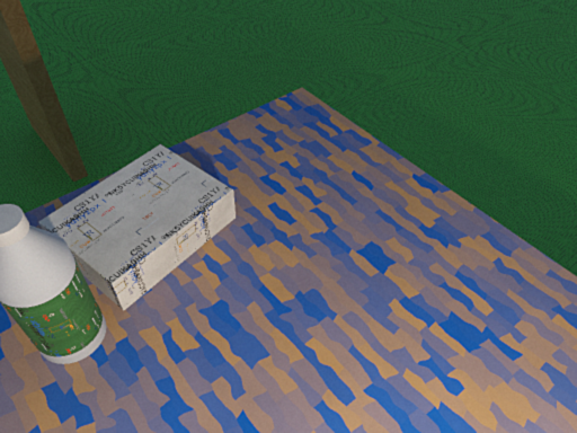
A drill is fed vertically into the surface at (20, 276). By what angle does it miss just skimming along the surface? 29°
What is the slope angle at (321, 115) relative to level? 0°
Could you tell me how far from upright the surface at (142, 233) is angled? 90°
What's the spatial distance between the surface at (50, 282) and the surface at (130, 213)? 0.152 m
